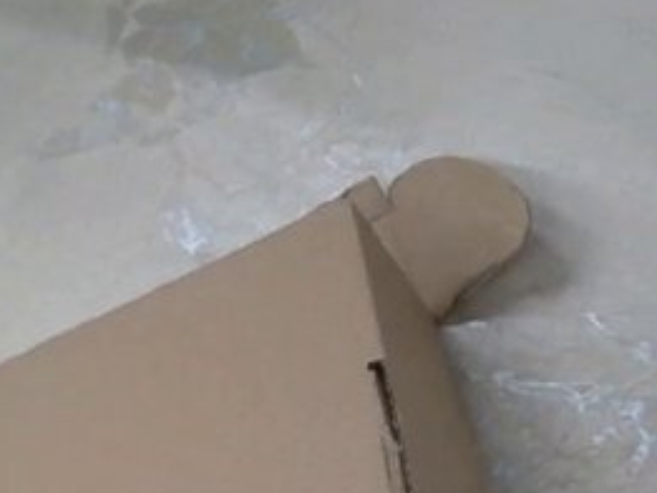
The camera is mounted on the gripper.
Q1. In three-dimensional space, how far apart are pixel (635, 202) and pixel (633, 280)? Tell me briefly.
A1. Measured in 3D, the distance from pixel (635, 202) to pixel (633, 280) is 1.0 inches.

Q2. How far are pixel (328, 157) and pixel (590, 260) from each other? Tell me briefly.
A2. The estimated distance from pixel (590, 260) to pixel (328, 157) is 4.2 inches.

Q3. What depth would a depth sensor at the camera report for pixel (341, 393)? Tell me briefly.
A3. Along the camera's viewing axis, pixel (341, 393) is 10.7 inches out.

